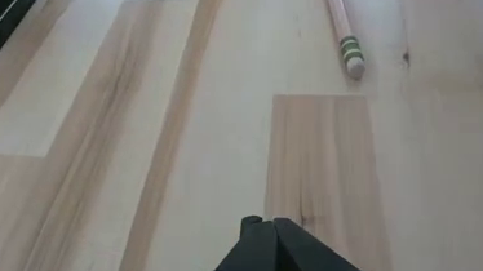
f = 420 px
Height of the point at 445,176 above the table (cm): 0.0
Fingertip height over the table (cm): 2.3
